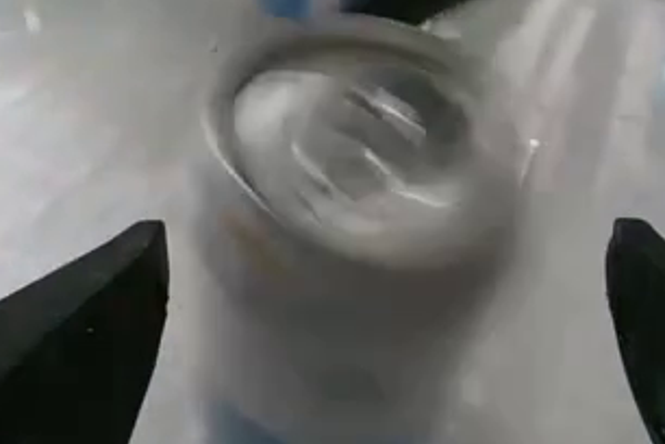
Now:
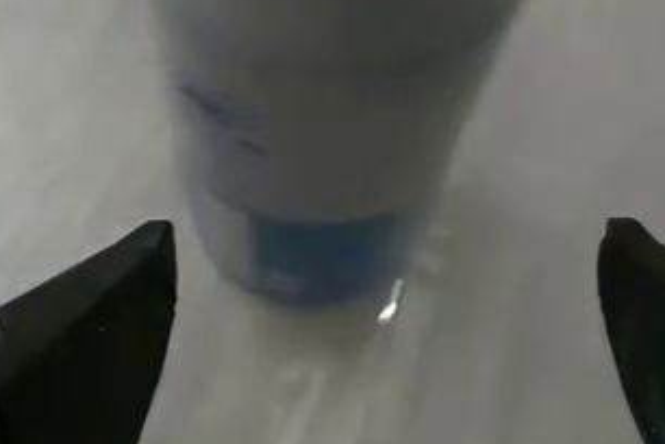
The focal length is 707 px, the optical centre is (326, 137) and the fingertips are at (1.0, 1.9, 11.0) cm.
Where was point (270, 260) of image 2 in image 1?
out of view
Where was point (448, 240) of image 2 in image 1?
out of view
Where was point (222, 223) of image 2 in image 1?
[233, 434]
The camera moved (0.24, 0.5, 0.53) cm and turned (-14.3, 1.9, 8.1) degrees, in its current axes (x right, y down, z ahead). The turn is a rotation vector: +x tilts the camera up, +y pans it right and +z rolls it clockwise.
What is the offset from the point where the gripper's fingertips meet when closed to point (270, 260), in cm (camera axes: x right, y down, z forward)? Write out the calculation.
Match in image 1: out of view, so can't triangulate
Estimated depth ~ 17.6 cm
Right of the camera = (x - centre x) * depth / focal length = (270 - 326) * 17.6 / 707 = -1.4 cm
Down from the camera = (y - centre y) * depth / focal length = (260 - 137) * 17.6 / 707 = 3.1 cm
From the fingertips = (right, down, depth) - fingertips = (-1.4, 3.1, 17.6) - (1.0, 1.9, 11.0) = (-2.4, 1.2, 6.6) cm
Between the fingers? no
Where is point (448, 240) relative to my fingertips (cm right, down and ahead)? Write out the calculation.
Match in image 1: out of view, so can't triangulate
Estimated depth ~ 21.0 cm
Right of the camera = (x - centre x) * depth / focal length = (448 - 326) * 21.0 / 707 = 3.6 cm
Down from the camera = (y - centre y) * depth / focal length = (240 - 137) * 21.0 / 707 = 3.1 cm
From the fingertips = (right, down, depth) - fingertips = (3.6, 3.1, 21.0) - (1.0, 1.9, 11.0) = (2.6, 1.2, 10.0) cm
Between the fingers? no
